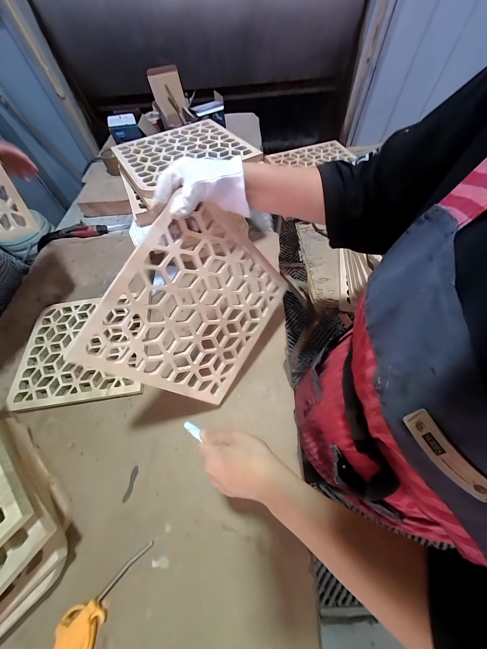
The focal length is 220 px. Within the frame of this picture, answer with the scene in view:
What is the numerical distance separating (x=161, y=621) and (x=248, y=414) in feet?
1.031

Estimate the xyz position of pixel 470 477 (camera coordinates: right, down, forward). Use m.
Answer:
(0.136, 0.091, 0.130)

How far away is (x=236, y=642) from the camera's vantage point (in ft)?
0.974

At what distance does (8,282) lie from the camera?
63.3cm

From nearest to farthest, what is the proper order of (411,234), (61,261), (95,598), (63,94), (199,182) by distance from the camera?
(411,234) → (199,182) → (95,598) → (61,261) → (63,94)

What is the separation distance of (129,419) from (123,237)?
24.06 inches

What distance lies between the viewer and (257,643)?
29.5 cm

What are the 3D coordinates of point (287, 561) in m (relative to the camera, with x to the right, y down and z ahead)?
(0.068, 0.372, 0.339)

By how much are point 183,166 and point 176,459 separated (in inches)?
19.64

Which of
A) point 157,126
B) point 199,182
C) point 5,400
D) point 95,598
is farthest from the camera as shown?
point 157,126

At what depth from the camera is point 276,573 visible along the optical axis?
330 millimetres

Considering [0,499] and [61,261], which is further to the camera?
[61,261]

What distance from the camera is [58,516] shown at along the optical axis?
0.384 metres

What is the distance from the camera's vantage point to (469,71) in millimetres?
1407

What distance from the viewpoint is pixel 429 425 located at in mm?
146

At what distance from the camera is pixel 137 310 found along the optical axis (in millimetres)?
311

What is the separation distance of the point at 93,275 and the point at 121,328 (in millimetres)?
508

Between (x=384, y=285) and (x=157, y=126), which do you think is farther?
(x=157, y=126)

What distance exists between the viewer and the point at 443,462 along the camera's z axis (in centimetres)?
13.8

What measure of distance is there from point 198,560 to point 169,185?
1.872ft

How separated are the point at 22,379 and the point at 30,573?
36.3cm

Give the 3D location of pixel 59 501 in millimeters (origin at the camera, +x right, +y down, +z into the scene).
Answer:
(-334, 321, 394)

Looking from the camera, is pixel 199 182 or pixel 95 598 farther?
pixel 95 598
